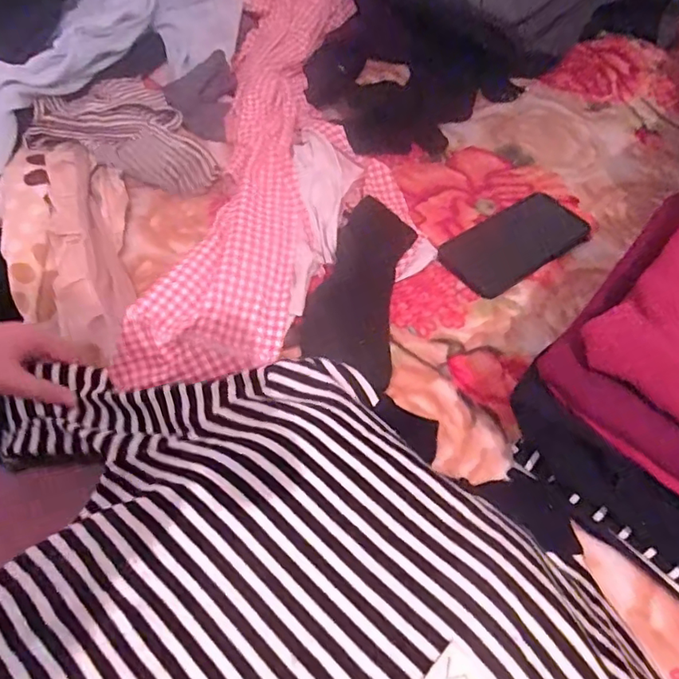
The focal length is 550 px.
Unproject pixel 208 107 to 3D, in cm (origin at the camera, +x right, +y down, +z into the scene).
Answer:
(-17.3, -30.6, 72.9)

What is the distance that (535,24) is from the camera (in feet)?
2.211

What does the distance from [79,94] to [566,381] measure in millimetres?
603

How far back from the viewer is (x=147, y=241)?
0.587 m

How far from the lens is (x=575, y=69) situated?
81.6cm

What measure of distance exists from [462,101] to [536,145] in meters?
0.113

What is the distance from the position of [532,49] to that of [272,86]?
0.340m

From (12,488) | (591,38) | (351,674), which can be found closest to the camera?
(351,674)

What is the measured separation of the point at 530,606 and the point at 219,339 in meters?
0.308

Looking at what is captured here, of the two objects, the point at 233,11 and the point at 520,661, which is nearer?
the point at 520,661

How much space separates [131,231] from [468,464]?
1.384 feet

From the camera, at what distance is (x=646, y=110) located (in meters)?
0.778

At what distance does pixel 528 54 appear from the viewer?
2.365 ft

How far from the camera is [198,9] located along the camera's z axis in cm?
74.3

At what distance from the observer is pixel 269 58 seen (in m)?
0.755

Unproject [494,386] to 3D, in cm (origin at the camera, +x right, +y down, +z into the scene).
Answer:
(13.6, 4.2, 48.5)

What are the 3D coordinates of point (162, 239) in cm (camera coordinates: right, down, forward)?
(-18.7, -10.6, 58.5)

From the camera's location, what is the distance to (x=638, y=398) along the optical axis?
0.325m

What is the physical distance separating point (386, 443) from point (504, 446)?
0.378 feet

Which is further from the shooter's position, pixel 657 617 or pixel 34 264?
pixel 34 264

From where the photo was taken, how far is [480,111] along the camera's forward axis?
758 mm

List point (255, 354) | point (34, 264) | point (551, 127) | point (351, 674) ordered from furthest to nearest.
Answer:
1. point (551, 127)
2. point (34, 264)
3. point (255, 354)
4. point (351, 674)
